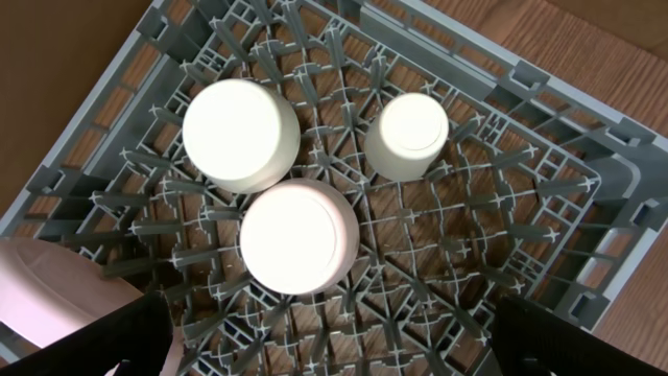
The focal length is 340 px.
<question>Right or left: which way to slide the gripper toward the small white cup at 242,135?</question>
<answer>My answer: left.</answer>
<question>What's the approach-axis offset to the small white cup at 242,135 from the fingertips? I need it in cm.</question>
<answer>About 23.7 centimeters.</answer>
